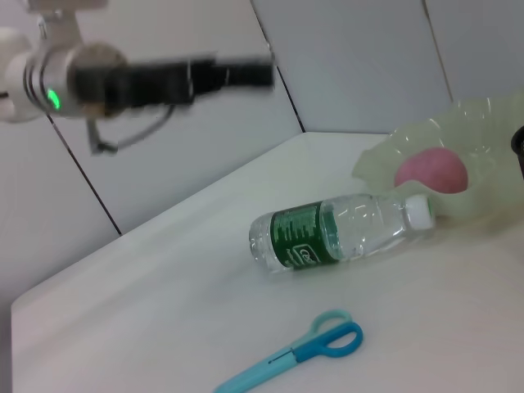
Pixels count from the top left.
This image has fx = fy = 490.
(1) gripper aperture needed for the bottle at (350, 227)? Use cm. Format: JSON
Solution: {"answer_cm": 6.0}
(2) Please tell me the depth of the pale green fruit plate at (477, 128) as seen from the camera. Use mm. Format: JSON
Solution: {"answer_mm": 567}
